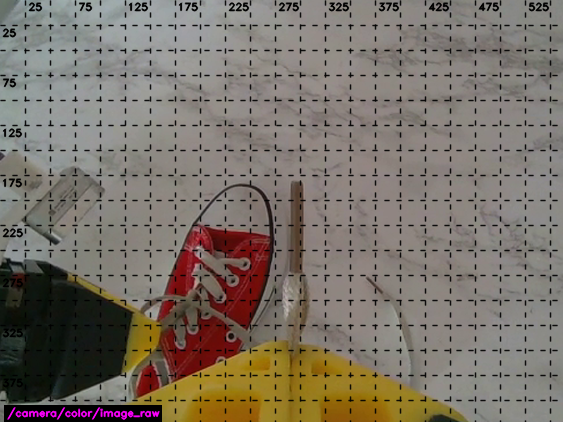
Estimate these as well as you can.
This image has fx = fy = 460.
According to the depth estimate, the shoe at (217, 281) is 0.341 meters from the camera.
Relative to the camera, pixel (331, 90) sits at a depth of 0.462 meters.
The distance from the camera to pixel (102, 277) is 0.427 meters.
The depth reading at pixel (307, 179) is 0.421 meters.
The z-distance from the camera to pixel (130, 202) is 0.459 meters.
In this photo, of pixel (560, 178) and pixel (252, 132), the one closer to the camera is pixel (560, 178).
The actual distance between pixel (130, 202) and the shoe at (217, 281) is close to 0.168 meters.
